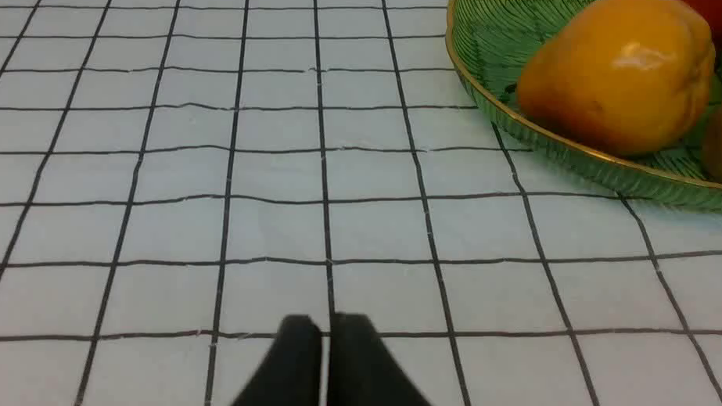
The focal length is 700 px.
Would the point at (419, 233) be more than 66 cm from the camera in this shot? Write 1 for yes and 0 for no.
0
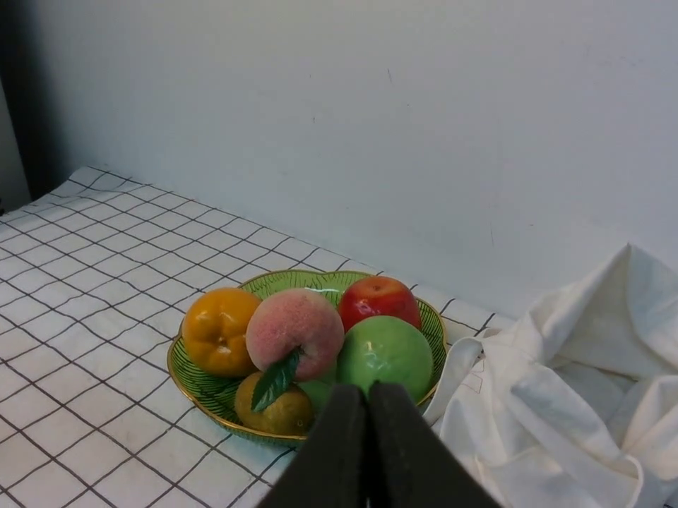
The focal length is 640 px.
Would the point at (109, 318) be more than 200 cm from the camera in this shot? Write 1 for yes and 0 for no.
0
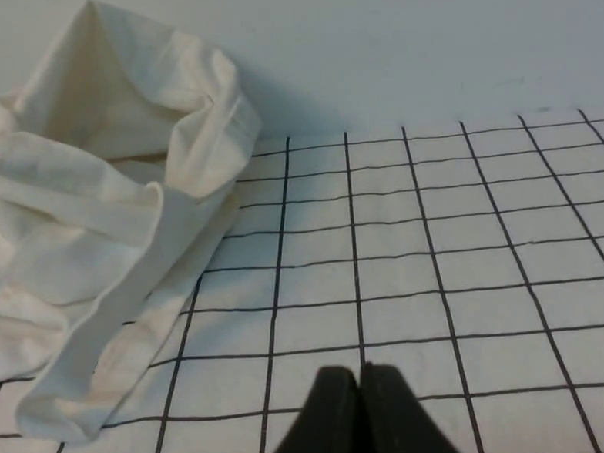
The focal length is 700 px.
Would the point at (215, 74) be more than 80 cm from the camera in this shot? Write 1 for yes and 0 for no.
0
